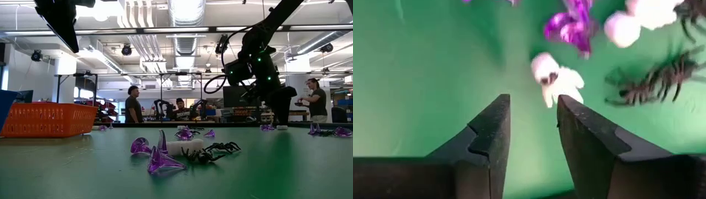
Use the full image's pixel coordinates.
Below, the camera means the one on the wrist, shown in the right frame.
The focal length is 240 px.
How far do I need to slide sideways to line up with the white ghost at column 557, row 81?
Right 0.9 cm.
In the wrist-mounted camera's picture, how far above or below the tool's aim does the white ghost at column 557, row 81 appear?
Up 0.9 cm.
How far does the hand need to go straight ahead to be even with the white ghost at column 557, row 81?
1.0 cm.
